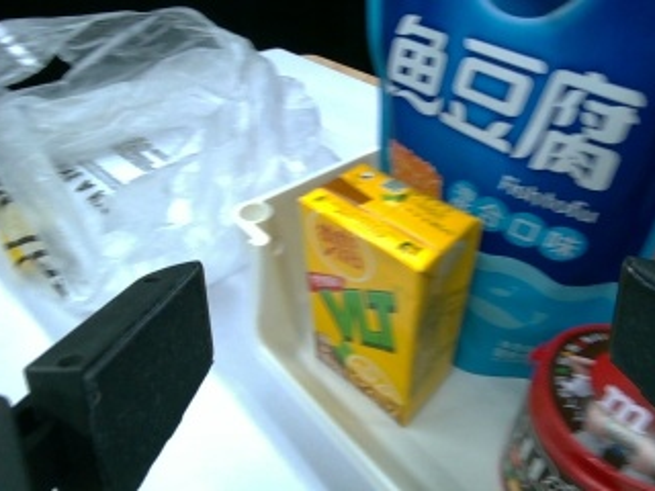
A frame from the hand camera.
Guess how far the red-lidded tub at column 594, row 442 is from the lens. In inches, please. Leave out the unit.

6

